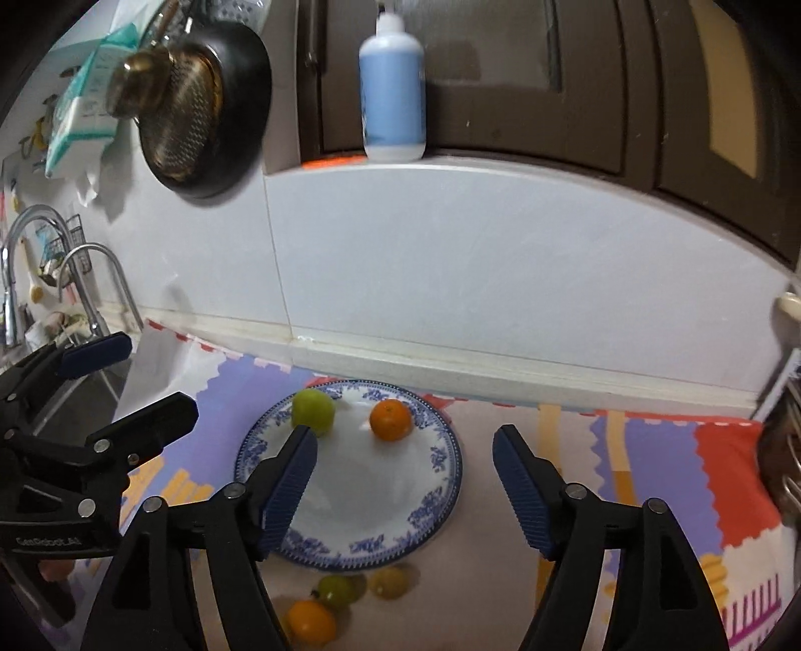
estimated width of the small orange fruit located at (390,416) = 0.041m
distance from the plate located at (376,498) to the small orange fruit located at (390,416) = 0.079m
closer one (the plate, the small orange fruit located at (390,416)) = The plate
